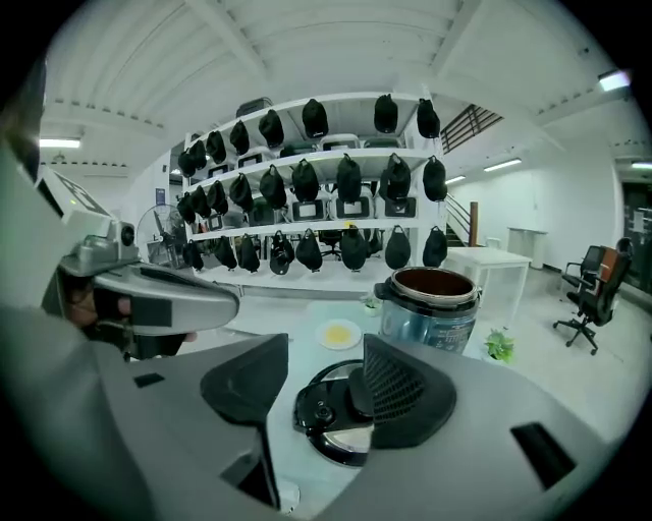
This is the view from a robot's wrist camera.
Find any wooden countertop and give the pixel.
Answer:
no wooden countertop in view
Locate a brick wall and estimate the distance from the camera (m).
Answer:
not visible
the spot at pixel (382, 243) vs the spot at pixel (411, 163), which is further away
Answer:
the spot at pixel (382, 243)
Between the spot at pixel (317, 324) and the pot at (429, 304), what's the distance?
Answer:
around 0.400 metres
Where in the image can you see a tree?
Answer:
not in the image
